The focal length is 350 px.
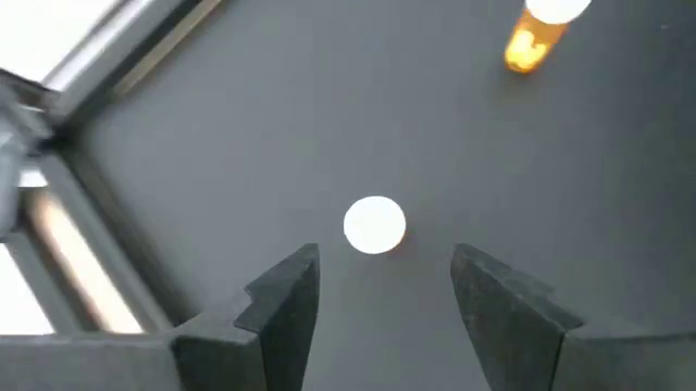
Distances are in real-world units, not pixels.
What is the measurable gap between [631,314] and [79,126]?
396 millimetres

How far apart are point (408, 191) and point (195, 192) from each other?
14.9 cm

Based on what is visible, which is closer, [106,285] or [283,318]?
[283,318]

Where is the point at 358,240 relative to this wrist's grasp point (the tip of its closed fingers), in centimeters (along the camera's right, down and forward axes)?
(-0.7, 0.1, 5.6)

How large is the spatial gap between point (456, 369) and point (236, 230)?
0.165 m

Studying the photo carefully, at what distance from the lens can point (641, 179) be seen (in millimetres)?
203

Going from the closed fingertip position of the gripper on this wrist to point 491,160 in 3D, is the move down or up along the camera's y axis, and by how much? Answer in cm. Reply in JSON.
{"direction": "up", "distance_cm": 4.3}

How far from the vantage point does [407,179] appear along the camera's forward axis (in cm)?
22.7

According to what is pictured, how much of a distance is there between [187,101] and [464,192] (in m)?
0.208

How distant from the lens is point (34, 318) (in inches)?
9.61

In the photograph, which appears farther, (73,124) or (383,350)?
(73,124)

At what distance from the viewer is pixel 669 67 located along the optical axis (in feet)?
0.682

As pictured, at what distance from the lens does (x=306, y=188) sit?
236 millimetres

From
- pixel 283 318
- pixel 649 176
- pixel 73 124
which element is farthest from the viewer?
pixel 73 124

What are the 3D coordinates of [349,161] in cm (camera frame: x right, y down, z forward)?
(-0.1, -2.5, 23.4)

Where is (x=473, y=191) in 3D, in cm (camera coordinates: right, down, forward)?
(7.7, -0.4, 21.9)

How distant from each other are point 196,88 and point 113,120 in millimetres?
72

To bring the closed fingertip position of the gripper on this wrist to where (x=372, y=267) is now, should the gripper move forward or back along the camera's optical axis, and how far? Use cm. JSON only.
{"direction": "forward", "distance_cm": 11.4}

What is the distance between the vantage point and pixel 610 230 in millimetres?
203

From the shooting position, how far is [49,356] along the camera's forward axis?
0.115ft

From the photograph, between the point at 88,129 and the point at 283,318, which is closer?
the point at 283,318

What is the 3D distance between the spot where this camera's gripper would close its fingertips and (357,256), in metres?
0.118

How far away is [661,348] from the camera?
40 mm

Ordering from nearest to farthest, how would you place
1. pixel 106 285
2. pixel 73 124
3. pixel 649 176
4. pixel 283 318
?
pixel 283 318
pixel 649 176
pixel 106 285
pixel 73 124

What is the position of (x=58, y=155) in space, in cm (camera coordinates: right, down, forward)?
(-21.5, -3.1, 25.5)

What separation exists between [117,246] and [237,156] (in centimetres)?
10.1

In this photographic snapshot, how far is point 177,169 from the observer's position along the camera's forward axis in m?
0.254
